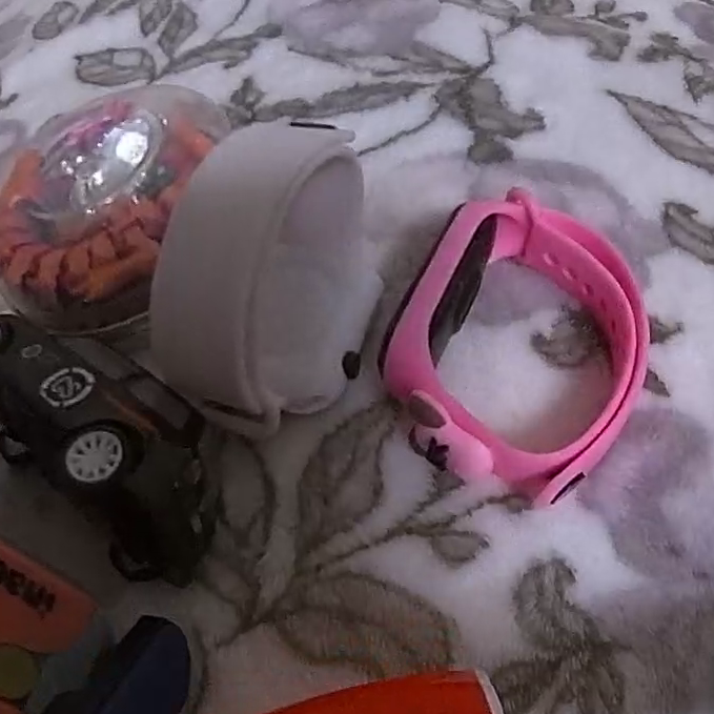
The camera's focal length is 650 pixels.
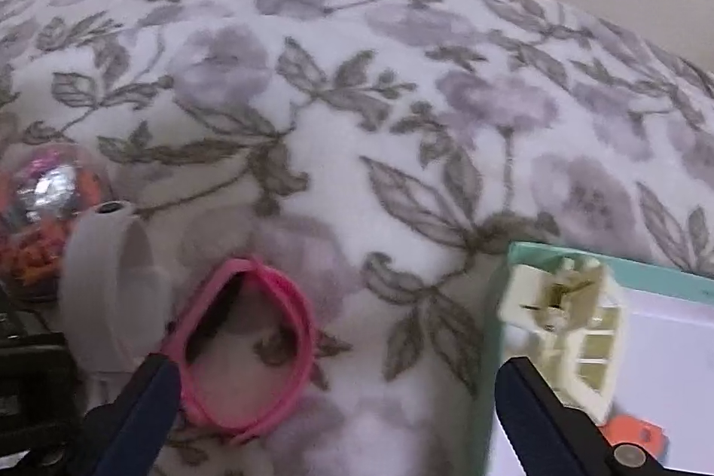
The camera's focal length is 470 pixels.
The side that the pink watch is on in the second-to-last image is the right.
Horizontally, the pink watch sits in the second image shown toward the left.
